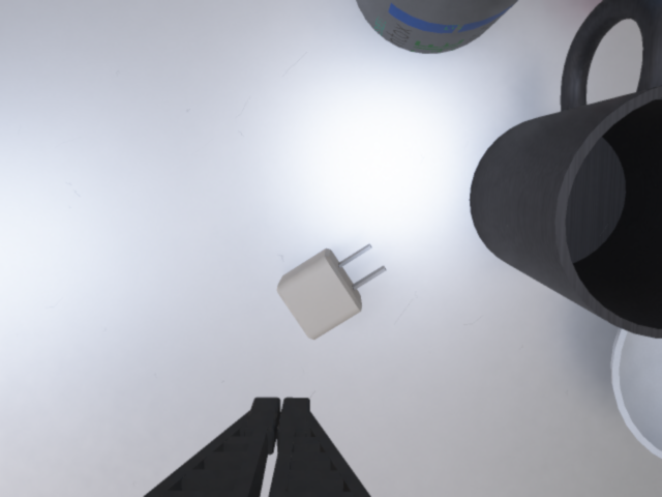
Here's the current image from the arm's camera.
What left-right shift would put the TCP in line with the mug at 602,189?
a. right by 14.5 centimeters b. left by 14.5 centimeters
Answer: a.
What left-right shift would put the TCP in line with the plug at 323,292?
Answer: right by 1.1 centimeters
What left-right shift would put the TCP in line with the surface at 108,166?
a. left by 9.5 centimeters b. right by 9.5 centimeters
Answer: a.
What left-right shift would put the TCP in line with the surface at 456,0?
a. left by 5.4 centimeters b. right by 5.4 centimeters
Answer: b.
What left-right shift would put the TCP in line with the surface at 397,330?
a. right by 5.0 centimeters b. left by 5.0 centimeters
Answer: a.
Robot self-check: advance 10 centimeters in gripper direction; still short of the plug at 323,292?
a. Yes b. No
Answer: b.
